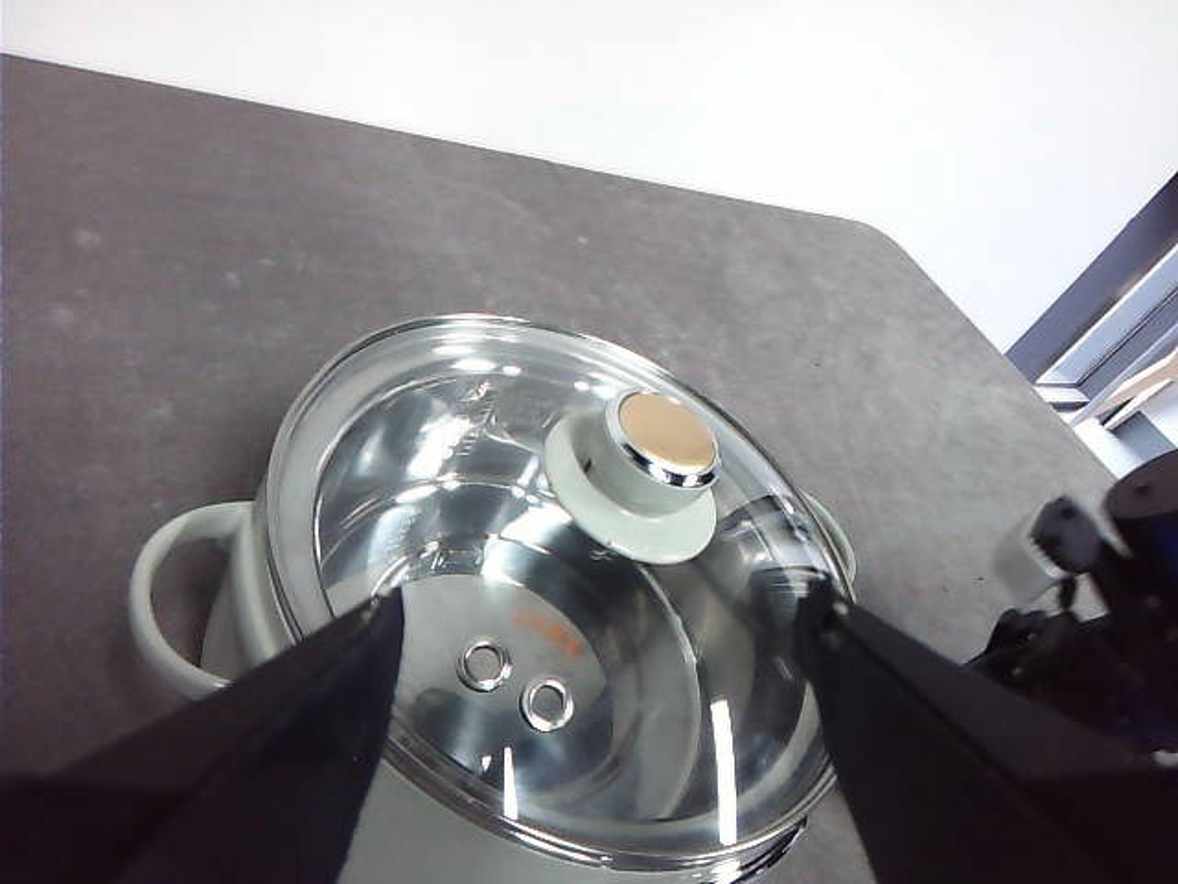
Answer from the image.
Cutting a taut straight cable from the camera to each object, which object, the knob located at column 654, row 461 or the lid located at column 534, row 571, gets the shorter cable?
The knob.

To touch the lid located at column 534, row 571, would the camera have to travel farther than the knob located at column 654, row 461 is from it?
Yes.

